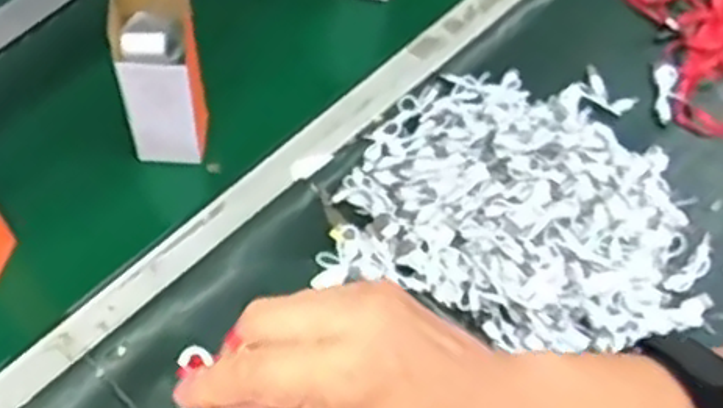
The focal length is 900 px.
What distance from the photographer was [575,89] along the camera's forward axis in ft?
3.073

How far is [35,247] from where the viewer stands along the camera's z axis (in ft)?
3.031

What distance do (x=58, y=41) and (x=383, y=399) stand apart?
692mm

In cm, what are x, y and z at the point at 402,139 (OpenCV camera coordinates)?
(3.6, -6.3, 90.2)

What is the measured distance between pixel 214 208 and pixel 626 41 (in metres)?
0.456

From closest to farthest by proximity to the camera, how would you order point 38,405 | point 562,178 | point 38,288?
point 38,405
point 562,178
point 38,288

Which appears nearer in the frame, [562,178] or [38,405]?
[38,405]

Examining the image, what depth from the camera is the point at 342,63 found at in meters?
1.123

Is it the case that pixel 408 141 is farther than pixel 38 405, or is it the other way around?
pixel 408 141

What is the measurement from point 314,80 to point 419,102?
23.3cm

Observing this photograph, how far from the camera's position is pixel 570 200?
2.756ft

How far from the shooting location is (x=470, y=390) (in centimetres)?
36.6

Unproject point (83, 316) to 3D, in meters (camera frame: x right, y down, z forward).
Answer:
(-0.263, 0.107, 0.820)

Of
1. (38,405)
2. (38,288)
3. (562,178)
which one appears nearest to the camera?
(38,405)

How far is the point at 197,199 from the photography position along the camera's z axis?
1.005 metres

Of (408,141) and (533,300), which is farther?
(408,141)

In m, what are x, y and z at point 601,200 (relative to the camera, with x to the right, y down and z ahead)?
(0.205, -0.003, 0.842)

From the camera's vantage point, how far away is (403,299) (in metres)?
0.373

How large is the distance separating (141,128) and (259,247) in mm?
158

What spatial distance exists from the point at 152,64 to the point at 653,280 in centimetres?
46.4

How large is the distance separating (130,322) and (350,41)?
482 mm

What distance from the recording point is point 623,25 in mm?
990

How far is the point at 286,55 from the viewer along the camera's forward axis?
110.2 centimetres
